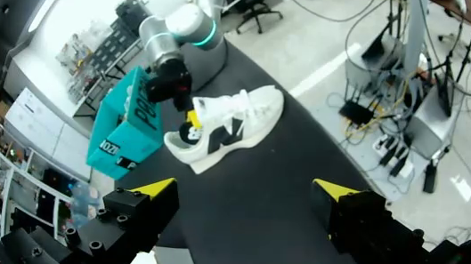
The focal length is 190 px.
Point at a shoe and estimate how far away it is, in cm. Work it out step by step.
Location: (236, 123)
Opposite edges: (169, 149), (281, 93)
Size in the image = sqrt((281 - 169)^2 + (149 - 93)^2) = 125 px
Physical size ≈ 28.2 cm
Depth = focal length * physical size / size in the image = 190 * 28.2 / 125 = 42.9 cm
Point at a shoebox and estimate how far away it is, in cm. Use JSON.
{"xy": [126, 134], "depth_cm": 48.1}
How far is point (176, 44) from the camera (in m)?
0.462
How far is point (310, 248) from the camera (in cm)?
24.6
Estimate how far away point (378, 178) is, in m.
0.734
